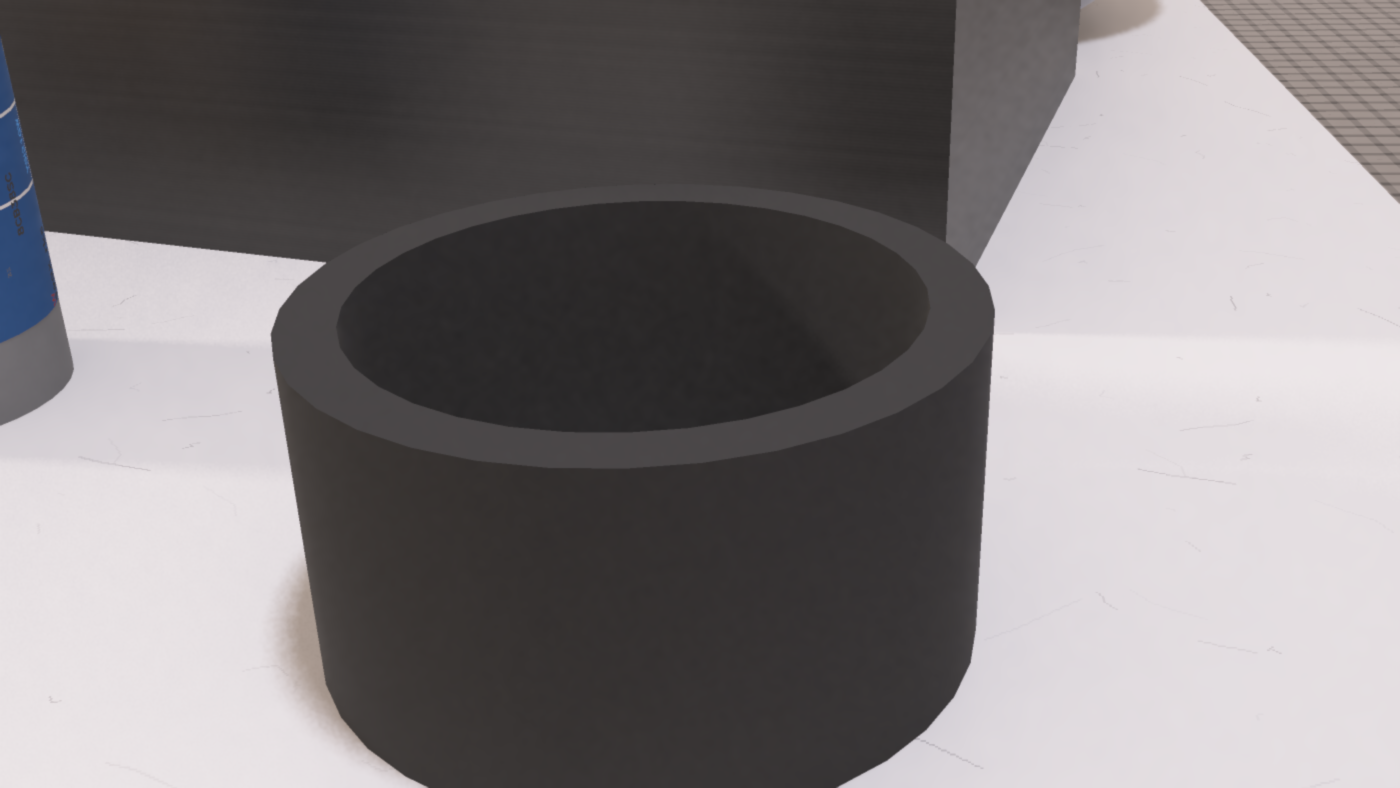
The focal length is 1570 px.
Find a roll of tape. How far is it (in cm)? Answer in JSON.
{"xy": [644, 545], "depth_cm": 16.6}
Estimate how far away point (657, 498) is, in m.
0.16
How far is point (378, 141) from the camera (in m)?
0.33
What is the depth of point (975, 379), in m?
0.18
